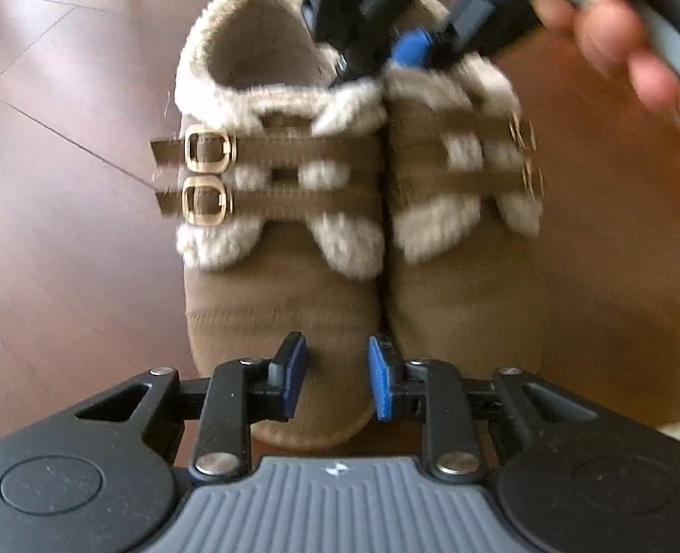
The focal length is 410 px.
depth of the point at (82, 175) (m) = 0.22
range to the point at (538, 109) (m) = 0.29
true distance the point at (624, 132) to the point at (82, 175) (m) = 0.44
depth margin the point at (624, 132) over the point at (28, 204) (m) = 0.08
